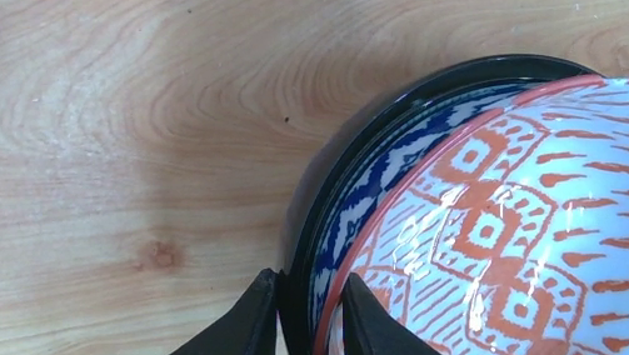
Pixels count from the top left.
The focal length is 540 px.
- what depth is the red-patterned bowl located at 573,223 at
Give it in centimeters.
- around 16.3 cm
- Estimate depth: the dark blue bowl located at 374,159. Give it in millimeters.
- around 123 mm
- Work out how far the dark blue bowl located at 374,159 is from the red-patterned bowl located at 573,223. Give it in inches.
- around 3.1 in
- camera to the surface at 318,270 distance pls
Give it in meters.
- around 0.120 m
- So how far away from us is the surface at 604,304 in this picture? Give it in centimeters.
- around 16.2 cm
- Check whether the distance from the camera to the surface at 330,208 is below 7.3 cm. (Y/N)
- N
